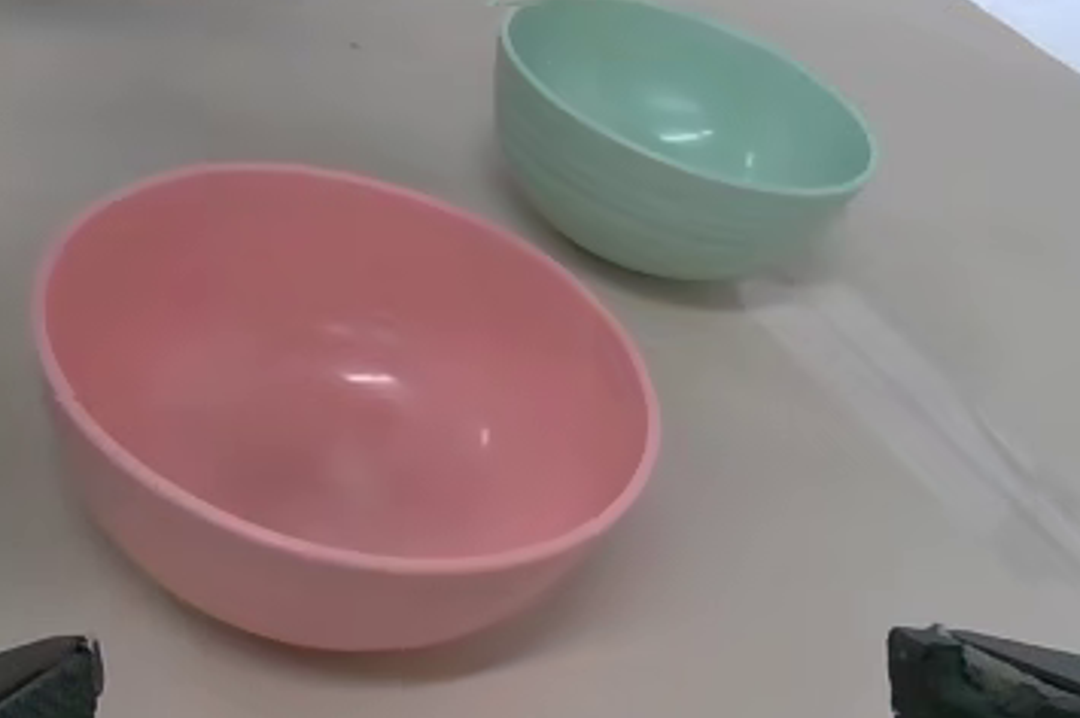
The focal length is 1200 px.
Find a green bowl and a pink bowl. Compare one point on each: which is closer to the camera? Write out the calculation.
Green bowl: at (701, 199), depth ~ 35.3 cm
Pink bowl: at (363, 421), depth ~ 29.9 cm
Depths: 29.9 < 35.3
Closer to the camera: pink bowl
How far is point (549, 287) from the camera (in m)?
0.297
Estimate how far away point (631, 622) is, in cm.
28.6
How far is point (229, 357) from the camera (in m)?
0.297
